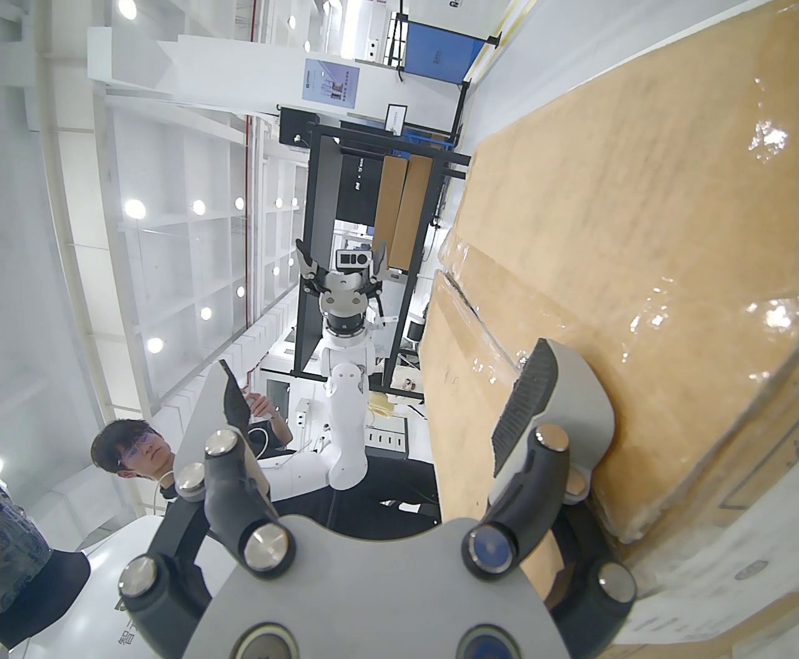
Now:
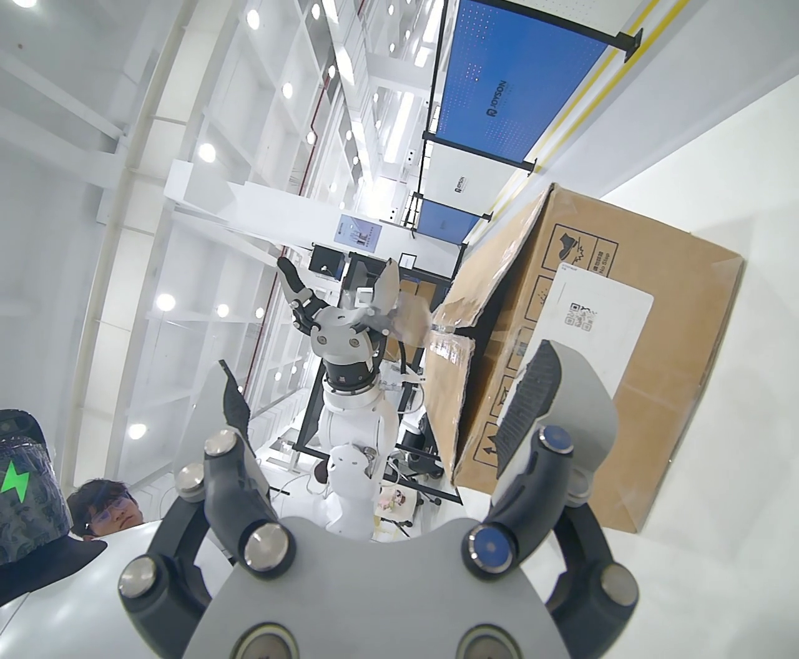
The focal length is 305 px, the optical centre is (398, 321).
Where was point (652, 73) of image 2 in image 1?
out of view
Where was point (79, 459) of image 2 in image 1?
[108, 381]
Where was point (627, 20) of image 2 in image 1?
out of view
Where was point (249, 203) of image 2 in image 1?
[190, 65]
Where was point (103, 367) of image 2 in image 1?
[98, 289]
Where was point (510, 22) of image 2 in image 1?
out of view
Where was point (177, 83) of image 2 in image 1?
out of view
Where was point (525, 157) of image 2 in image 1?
out of view
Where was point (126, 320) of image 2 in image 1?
[100, 236]
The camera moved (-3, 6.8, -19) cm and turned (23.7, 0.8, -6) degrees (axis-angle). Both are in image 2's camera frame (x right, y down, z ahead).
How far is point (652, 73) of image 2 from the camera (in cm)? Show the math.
Match in image 1: out of view, so can't triangulate
Depth by eye ≈ 134.6 cm
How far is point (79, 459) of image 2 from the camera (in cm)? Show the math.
Match in image 1: (108, 381)
Lens distortion: too large to triangulate
Depth by eye ≈ 315.5 cm
